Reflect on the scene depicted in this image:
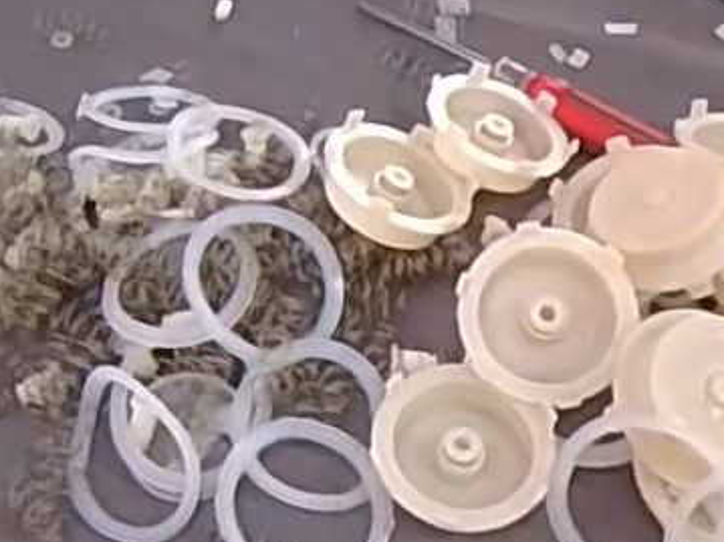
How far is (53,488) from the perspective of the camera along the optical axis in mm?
361

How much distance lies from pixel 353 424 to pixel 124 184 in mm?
124

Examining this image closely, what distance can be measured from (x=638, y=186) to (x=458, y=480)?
112mm

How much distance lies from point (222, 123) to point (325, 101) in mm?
49

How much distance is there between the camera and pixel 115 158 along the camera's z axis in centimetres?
43.0

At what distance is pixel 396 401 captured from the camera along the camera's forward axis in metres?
0.372

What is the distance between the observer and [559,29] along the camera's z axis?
1.585 feet

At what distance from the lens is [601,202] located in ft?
1.292

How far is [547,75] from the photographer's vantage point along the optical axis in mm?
454

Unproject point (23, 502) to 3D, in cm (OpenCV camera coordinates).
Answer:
(-10.3, 7.0, 35.6)

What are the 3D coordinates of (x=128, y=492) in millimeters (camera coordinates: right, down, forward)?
(-74, 69, 370)

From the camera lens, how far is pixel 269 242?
40.2 centimetres

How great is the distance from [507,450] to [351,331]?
0.063 metres

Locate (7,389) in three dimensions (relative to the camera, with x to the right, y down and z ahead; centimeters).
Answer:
(-11.8, 3.9, 38.4)

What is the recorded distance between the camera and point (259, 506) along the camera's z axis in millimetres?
361

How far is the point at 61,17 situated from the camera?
0.487 meters
